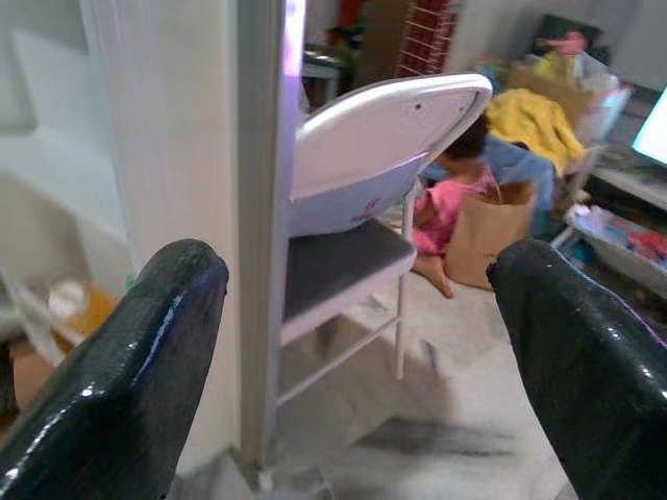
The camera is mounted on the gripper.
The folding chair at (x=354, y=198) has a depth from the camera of 74.6 cm.
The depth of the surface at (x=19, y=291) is 57.0 cm.
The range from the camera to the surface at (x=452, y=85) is 60.4 cm.
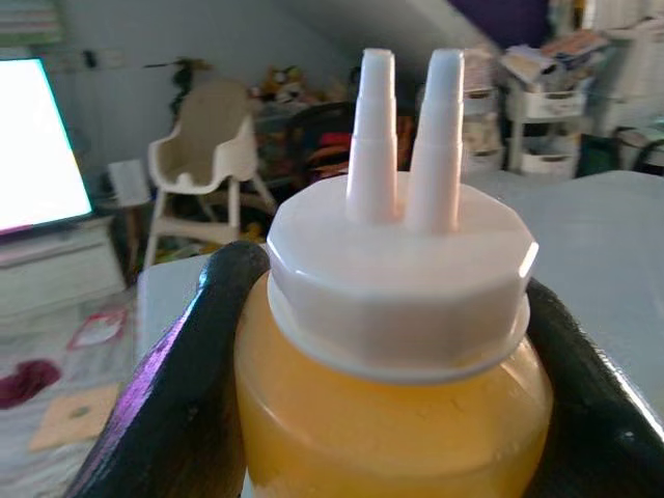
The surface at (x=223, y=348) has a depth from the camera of 6.0 cm.
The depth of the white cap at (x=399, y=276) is 6.0 cm.
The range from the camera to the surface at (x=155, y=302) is 41.1 cm.
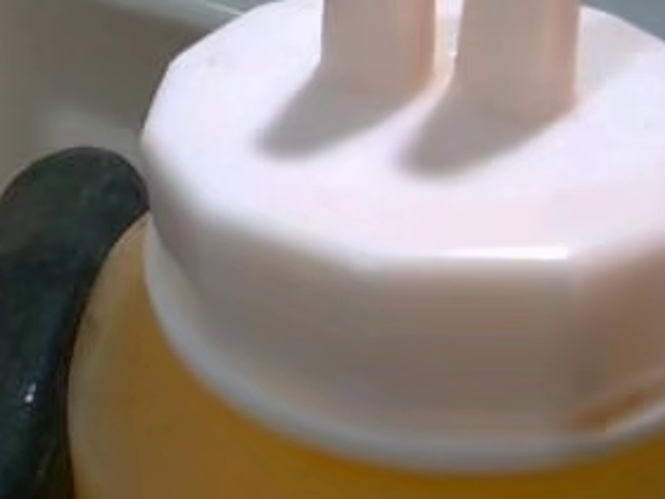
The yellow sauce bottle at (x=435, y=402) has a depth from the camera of 5.5 cm.
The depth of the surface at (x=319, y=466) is 5.6 cm.
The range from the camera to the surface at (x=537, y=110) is 6.0 cm.
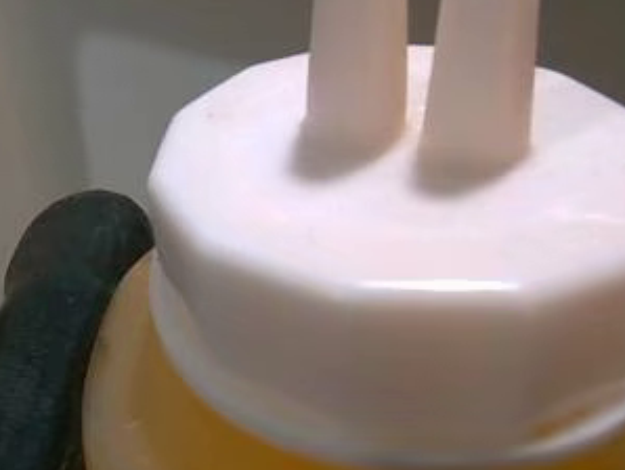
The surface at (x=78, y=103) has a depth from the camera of 29.1 cm.
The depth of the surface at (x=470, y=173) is 6.0 cm.
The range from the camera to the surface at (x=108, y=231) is 7.7 cm.
